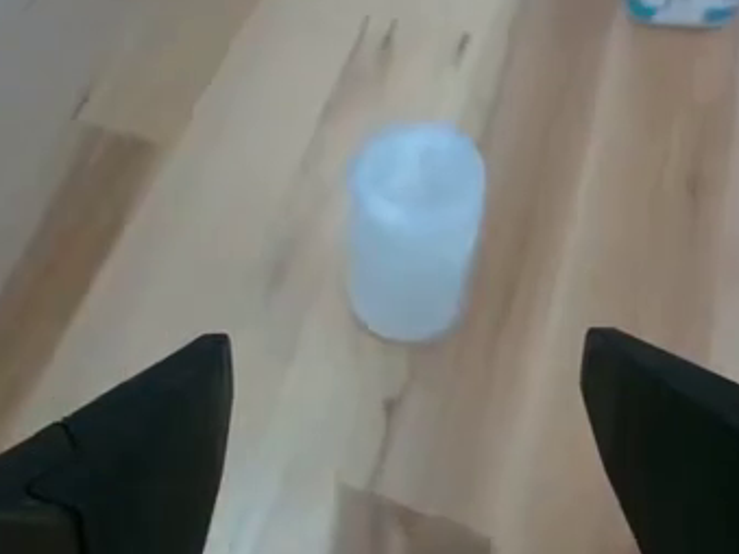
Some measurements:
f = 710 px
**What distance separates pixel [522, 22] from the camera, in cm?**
Close to 26 cm.

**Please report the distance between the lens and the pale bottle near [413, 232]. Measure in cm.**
Roughly 15 cm from the viewpoint.

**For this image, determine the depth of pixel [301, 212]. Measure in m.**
I'd say 0.22 m.

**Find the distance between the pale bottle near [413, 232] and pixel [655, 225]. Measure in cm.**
About 10 cm apart.

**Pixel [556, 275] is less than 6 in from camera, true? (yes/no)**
No

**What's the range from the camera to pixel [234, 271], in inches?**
Depth: 8 in.

